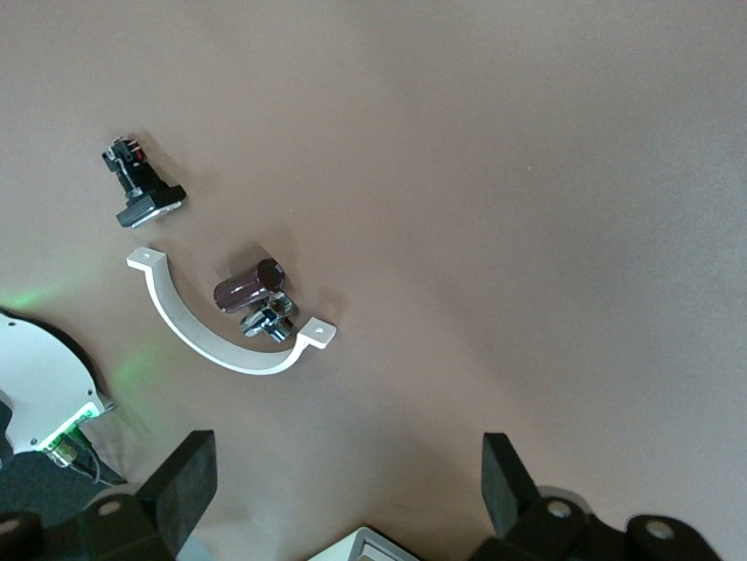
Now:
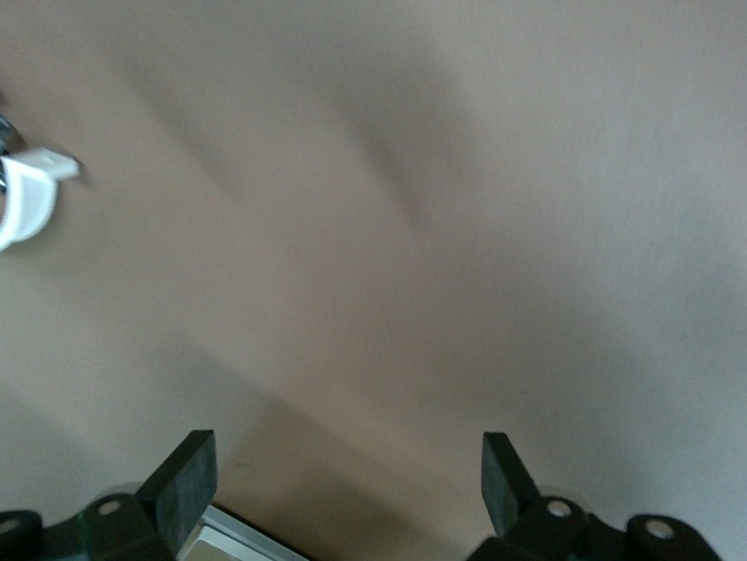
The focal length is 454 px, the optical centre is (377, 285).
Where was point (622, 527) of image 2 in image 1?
on the gripper
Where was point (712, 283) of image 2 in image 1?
out of view
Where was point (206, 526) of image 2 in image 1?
[366, 544]
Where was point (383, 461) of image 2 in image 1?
hidden
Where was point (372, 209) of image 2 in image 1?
[548, 384]
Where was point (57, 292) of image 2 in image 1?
[290, 390]
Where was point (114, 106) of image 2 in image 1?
[374, 304]
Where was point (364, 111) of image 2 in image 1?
[556, 335]
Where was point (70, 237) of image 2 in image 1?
[313, 364]
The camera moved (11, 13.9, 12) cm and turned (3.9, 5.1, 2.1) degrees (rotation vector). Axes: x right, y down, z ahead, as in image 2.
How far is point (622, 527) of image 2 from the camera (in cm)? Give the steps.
In image 1: it moves with the camera, so can't triangulate
Depth ~ 31.6 cm
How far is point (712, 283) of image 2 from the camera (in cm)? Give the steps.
In image 1: out of view, so can't triangulate
Depth ~ 22.5 cm
